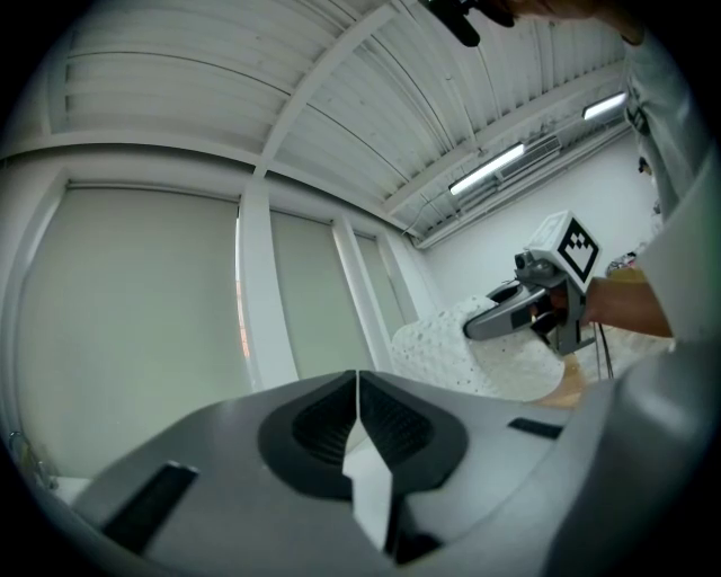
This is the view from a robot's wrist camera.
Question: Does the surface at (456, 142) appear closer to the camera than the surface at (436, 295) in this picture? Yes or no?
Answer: Yes.

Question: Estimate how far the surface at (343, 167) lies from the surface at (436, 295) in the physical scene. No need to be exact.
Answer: 2.7 metres.

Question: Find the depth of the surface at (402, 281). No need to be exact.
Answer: 2.5 metres.

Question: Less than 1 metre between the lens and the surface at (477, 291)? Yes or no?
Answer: No.

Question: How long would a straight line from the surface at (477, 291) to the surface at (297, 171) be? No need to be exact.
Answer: 3.4 metres.

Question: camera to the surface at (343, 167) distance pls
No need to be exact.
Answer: 1.5 metres.

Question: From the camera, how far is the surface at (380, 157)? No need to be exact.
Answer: 1.5 metres.

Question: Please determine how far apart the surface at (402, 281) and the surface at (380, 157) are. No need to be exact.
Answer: 1.7 metres.

